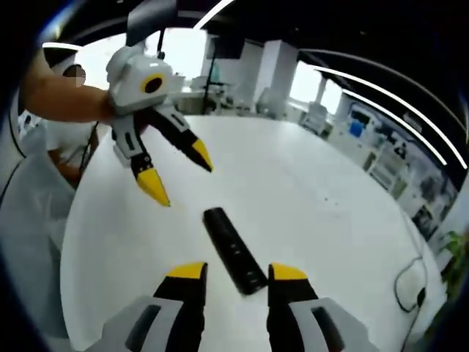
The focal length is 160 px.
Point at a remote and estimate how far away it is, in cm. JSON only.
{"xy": [233, 249], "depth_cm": 20.4}
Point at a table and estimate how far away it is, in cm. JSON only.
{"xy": [330, 198], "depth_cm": 37.2}
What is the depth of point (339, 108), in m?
3.862
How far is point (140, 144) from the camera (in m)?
0.152
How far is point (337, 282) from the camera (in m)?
0.187
